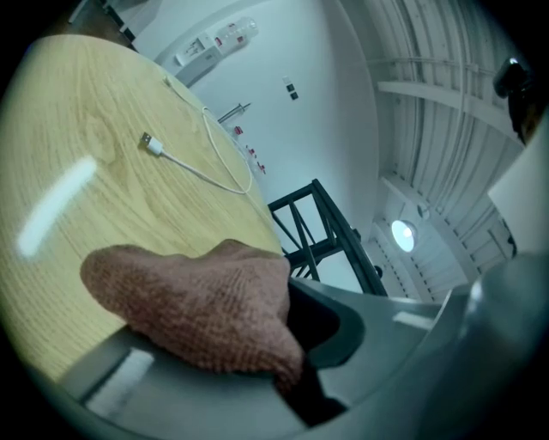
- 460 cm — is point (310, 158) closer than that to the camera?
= yes
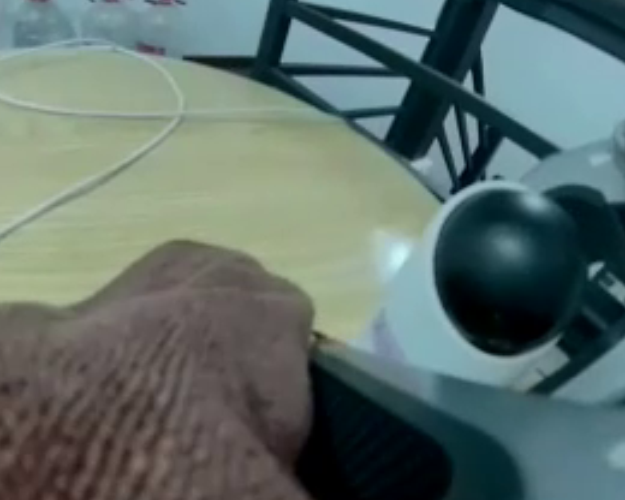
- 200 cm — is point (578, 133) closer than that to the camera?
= no
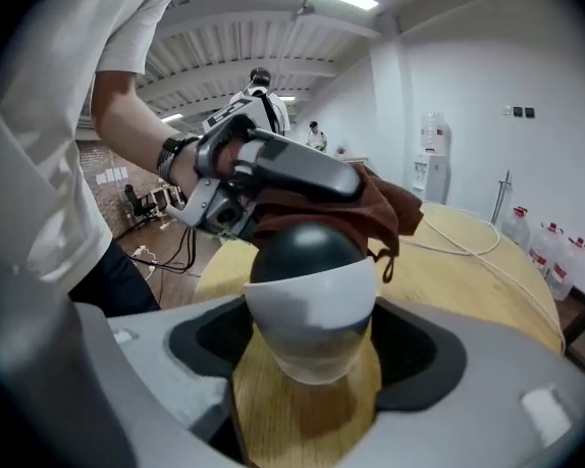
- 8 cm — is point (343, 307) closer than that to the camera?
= yes
